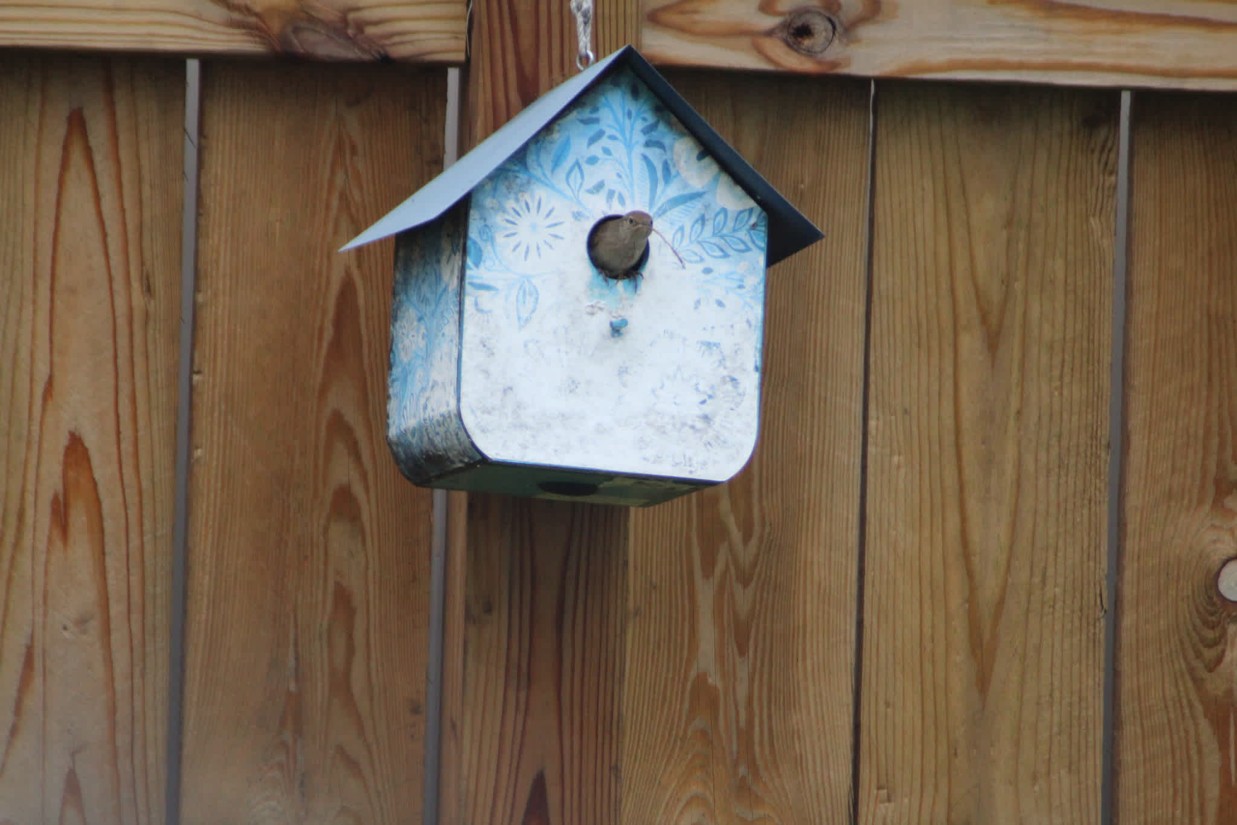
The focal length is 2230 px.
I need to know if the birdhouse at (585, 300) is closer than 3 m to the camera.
yes
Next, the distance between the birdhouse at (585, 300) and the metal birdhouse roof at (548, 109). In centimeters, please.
10.0 cm
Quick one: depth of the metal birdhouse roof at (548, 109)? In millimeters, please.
1141 mm
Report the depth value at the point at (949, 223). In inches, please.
54.6 in
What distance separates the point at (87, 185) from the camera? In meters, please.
1.339 m
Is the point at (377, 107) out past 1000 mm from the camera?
yes
